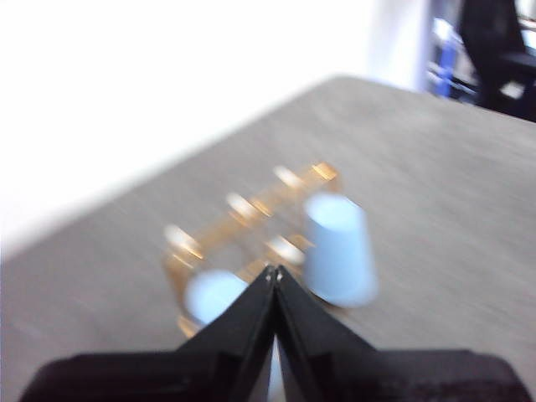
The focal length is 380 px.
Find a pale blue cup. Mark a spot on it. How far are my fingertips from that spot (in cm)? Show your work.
Where the fingertips would meet: at (273, 278), depth ~ 13.3 cm
Pale blue cup: at (339, 272), depth ~ 45.3 cm
Ahead = object depth - fingertip depth = 45.3 - 13.3 = 32.0 cm
Right of the fingertips ~ 7.8 cm
Down from the fingertips ~ 5.8 cm
Distance = sqrt(ahead**2 + right**2 + down**2) = sqrt(32.0**2 + 7.8**2 + 5.8**2) = 33.4 cm
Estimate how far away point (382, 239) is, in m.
0.594
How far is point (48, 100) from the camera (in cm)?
62.0
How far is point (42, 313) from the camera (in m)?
0.538
